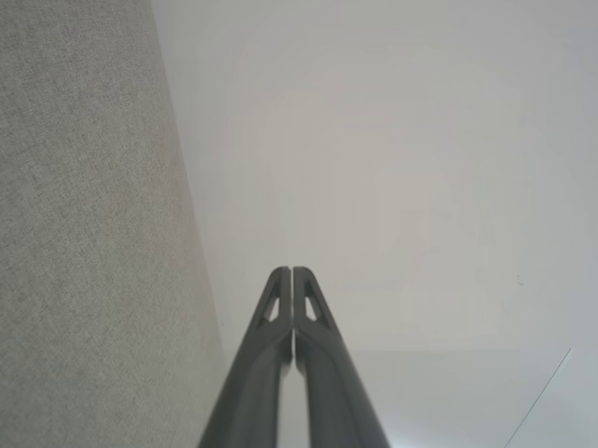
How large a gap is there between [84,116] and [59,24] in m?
0.046

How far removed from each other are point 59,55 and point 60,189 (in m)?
0.067

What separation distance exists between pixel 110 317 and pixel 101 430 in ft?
0.211

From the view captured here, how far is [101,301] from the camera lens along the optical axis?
0.191 meters

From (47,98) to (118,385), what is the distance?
169 mm

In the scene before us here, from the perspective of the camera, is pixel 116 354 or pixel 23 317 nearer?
pixel 23 317

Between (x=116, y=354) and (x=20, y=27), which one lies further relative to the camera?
(x=116, y=354)

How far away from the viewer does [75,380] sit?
0.560ft

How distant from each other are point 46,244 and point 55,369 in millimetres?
61

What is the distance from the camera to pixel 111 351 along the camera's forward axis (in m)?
0.201

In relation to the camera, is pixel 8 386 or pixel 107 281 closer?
pixel 8 386

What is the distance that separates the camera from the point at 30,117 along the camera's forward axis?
0.146 metres

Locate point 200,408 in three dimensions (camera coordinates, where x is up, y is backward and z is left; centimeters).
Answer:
(-20.1, -36.4, 10.7)

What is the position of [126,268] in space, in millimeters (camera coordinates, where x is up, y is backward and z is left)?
(-29, -217, 112)

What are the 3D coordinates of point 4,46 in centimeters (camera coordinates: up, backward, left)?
(7.3, -13.2, 12.1)

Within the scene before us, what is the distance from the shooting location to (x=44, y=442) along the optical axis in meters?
0.152

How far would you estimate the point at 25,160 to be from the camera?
143 millimetres

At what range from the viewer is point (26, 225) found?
5.66 inches

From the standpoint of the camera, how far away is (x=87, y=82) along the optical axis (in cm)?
18.3

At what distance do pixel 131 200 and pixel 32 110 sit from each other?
8.8 centimetres

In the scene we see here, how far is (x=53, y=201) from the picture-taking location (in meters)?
0.158
